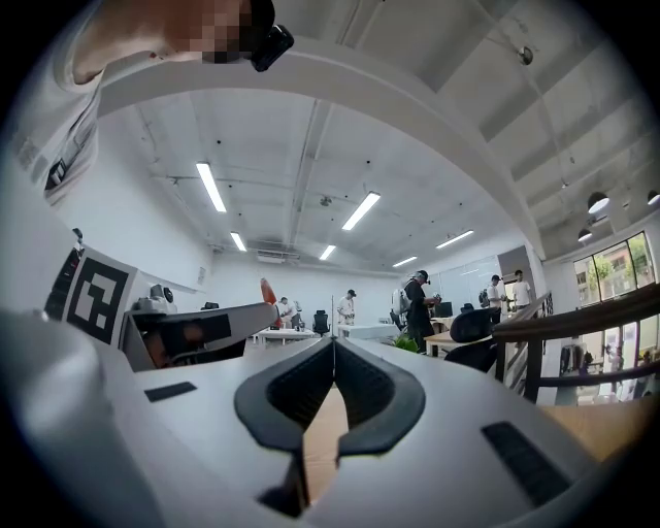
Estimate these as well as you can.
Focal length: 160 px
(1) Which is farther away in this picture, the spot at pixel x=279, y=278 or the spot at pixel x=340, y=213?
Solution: The spot at pixel x=279, y=278.
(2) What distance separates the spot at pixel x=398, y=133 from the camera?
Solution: 6.6ft.
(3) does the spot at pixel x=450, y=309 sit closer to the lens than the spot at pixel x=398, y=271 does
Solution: Yes.
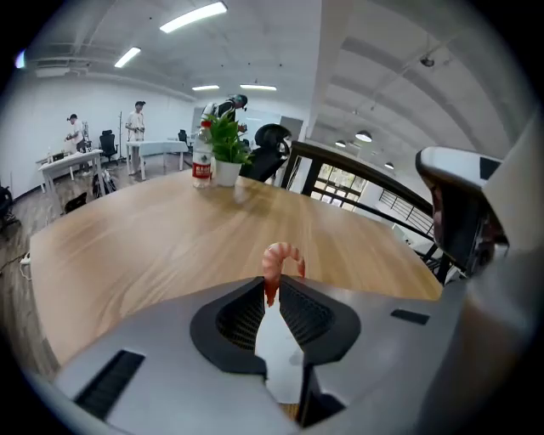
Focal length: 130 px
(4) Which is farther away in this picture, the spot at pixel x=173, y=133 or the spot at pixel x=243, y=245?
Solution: The spot at pixel x=173, y=133.
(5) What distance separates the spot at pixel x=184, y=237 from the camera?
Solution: 0.8ft.
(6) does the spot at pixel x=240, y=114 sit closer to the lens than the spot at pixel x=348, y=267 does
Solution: No.
